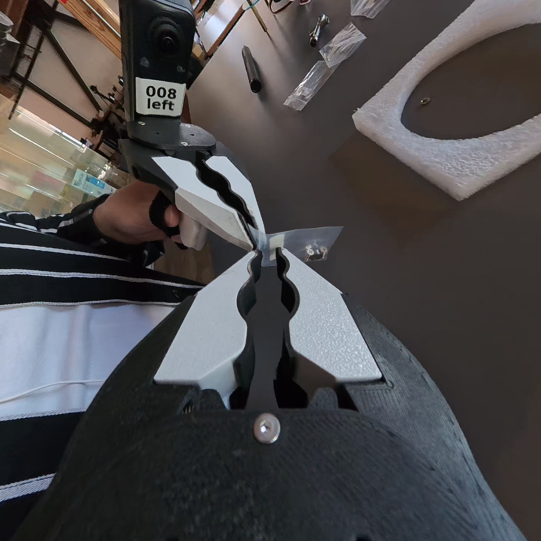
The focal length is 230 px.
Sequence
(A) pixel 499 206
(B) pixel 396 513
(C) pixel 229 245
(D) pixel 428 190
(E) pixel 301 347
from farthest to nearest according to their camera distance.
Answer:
(C) pixel 229 245 > (D) pixel 428 190 > (A) pixel 499 206 > (E) pixel 301 347 > (B) pixel 396 513

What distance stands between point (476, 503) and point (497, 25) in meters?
0.25

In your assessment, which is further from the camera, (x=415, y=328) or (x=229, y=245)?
(x=229, y=245)

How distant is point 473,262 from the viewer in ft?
0.38

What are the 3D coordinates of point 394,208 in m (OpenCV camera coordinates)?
(0.084, -0.042, 0.153)

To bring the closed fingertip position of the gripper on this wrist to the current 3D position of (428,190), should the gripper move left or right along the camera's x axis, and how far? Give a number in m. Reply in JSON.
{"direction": "right", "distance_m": 0.101}

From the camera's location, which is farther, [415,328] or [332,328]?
[415,328]

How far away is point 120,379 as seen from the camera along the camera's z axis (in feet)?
0.21

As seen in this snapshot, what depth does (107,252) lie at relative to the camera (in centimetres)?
26.7

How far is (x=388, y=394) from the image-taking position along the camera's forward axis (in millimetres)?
60

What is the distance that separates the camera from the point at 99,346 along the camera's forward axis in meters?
0.18

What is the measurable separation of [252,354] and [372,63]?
0.29 metres

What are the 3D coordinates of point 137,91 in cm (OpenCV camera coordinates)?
(-10.4, -13.9, 17.6)

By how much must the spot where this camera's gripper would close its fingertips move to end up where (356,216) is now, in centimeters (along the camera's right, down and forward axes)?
(6.5, -2.7, 1.6)

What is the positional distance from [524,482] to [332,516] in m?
0.10

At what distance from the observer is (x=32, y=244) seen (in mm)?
201

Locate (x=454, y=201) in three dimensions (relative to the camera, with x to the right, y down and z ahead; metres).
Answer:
(0.107, -0.040, 0.132)

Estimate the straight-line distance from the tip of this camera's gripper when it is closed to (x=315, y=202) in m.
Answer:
0.08

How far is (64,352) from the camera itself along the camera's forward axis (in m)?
0.16

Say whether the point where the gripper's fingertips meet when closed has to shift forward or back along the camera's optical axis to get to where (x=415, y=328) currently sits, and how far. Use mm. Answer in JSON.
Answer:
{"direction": "back", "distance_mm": 31}

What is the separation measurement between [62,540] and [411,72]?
269 mm

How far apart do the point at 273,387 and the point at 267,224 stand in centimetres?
14.6

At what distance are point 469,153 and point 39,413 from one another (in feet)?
0.93

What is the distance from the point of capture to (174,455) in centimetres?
4.6

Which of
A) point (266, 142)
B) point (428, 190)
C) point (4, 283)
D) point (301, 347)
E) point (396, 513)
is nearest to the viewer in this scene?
point (396, 513)

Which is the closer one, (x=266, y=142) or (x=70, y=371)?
(x=70, y=371)

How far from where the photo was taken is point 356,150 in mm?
190
